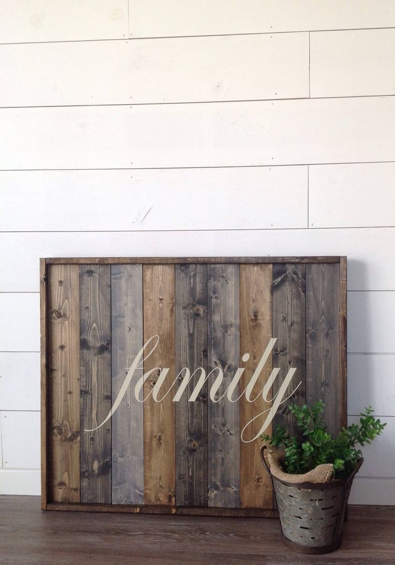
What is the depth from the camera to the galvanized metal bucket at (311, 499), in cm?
126.5
